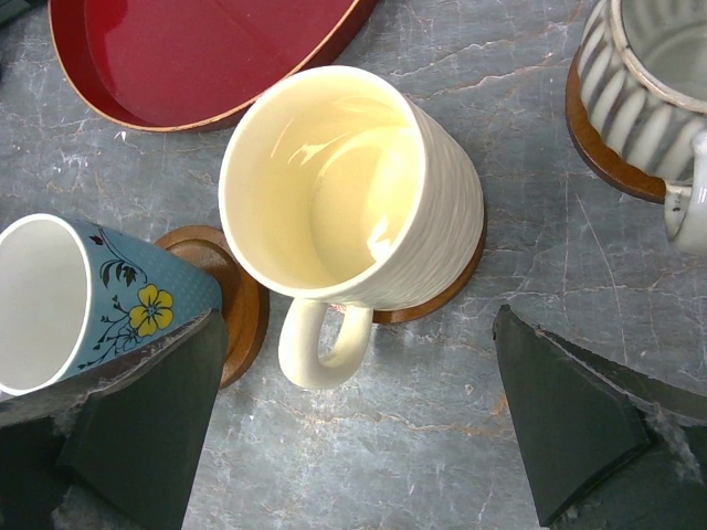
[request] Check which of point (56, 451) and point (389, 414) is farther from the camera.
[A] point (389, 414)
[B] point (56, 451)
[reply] A
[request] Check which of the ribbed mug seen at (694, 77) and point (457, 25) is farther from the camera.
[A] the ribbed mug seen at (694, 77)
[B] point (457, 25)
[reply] B
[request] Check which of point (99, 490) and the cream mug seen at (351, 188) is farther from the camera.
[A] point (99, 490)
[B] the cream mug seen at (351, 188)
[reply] B
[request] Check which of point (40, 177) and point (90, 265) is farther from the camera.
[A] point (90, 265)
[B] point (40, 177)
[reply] B
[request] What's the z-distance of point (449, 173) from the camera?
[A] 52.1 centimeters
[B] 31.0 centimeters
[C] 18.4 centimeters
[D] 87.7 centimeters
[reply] C
